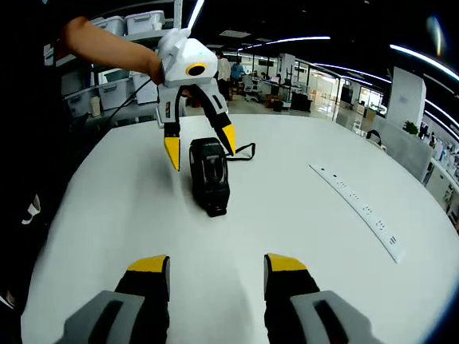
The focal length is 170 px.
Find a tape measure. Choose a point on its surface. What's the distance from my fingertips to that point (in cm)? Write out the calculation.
Where the fingertips would meet: at (223, 252), depth ≈ 12.5 cm
Tape measure: at (209, 175), depth ≈ 21.4 cm
Ahead = object depth − fingertip depth = 21.4 − 12.5 = 8.9 cm
Right of the fingertips ≈ -1.6 cm
Down from the fingertips ≈ -6.3 cm
Distance = √(ahead² + right² + down²) = √(8.9² + (-1.6)² + (-6.3)²) = 11.0 cm
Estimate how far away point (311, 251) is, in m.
0.176
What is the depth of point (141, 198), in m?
0.253
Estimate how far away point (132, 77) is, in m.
0.999
